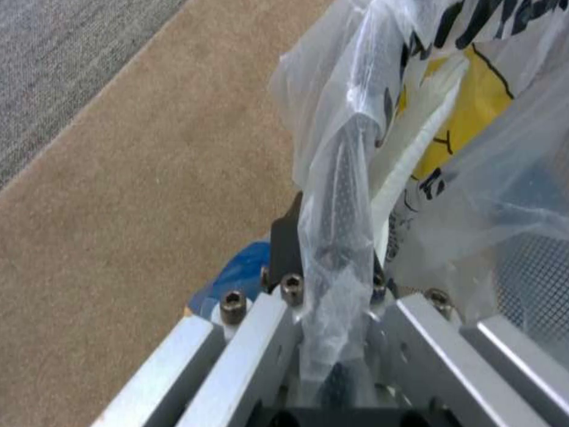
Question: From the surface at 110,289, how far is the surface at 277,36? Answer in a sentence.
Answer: The segment joining the surface at 110,289 and the surface at 277,36 has a length of 0.450 m.

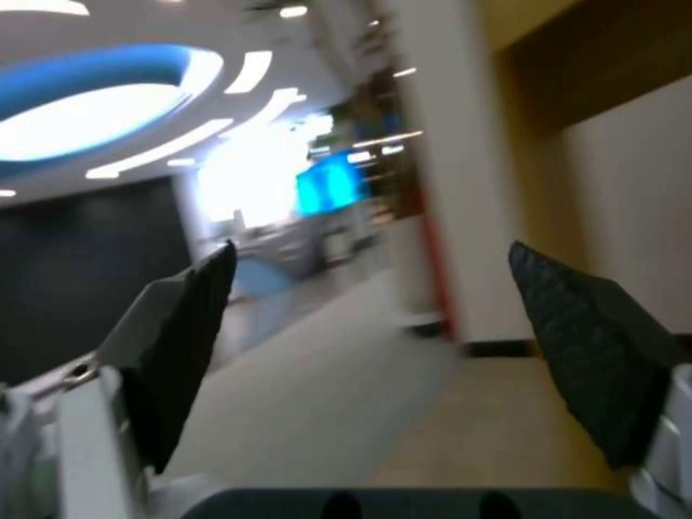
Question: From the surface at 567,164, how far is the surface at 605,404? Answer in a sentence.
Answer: The segment joining the surface at 567,164 and the surface at 605,404 has a length of 0.590 m.

